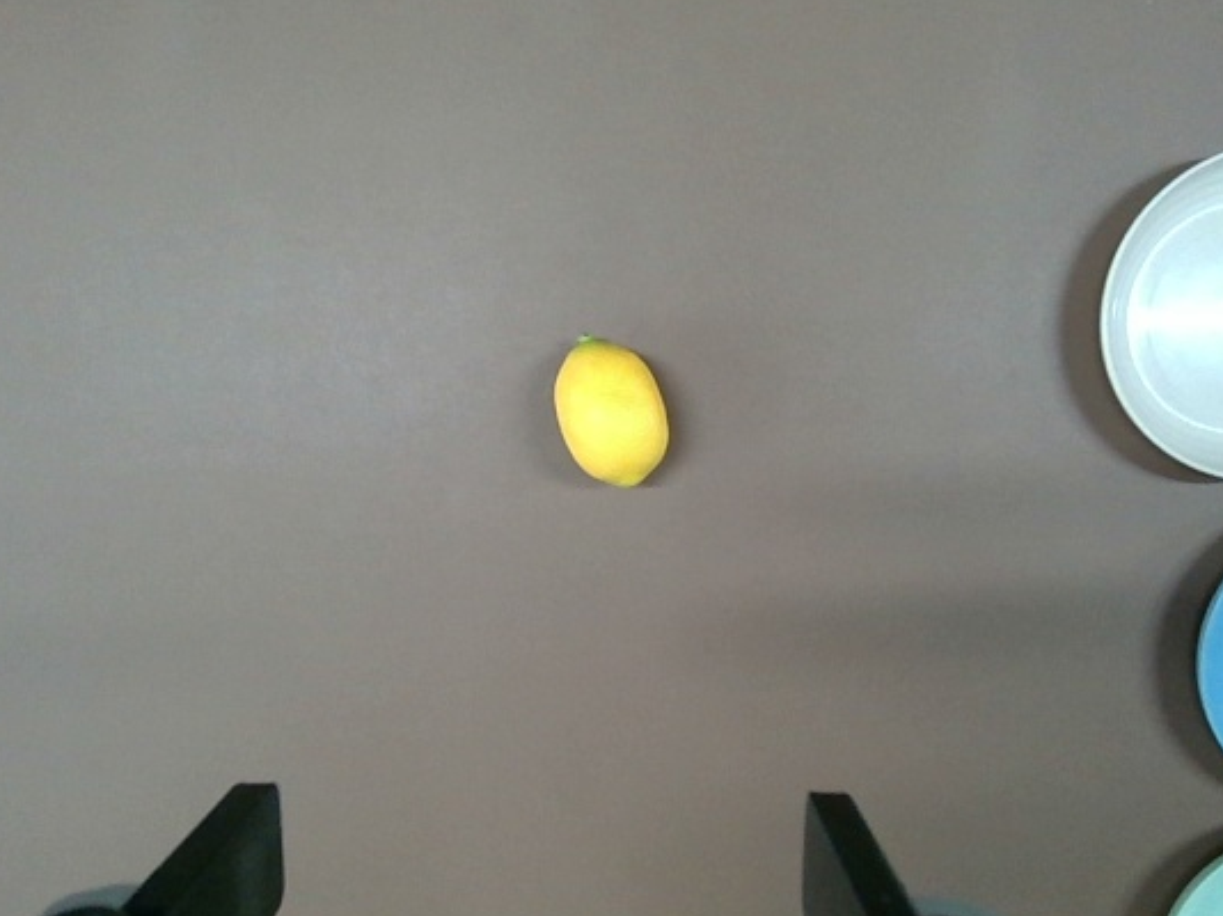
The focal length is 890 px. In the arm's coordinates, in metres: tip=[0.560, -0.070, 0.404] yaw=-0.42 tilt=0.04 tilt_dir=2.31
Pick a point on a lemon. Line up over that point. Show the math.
Lemon: pixel (605, 392)
Where the gripper would land: (608, 550)
Gap right in the image ≈ 0.002 m
Gap up in the image ≈ 0.097 m
Image right, in the arm's axes = (cos(yaw), sin(yaw)) = (cos(-0.42), sin(-0.42)) = (0.913, -0.408)
Image up, in the arm's axes = (-sin(yaw), cos(yaw)) = (0.408, 0.913)
Move = gap right · image right + gap up · image up = 0.002 · (0.913, -0.408) + 0.097 · (0.408, 0.913) = (0.041, 0.088) m
Target = tip + move = (0.560, -0.070) + (0.041, 0.088) = (0.601, 0.018) m
Length of the move = √(0.041² + 0.088²) = 0.097 m
Lined up to begin with (within 0.02 m)? 0.097 ≥ 0.02, so no
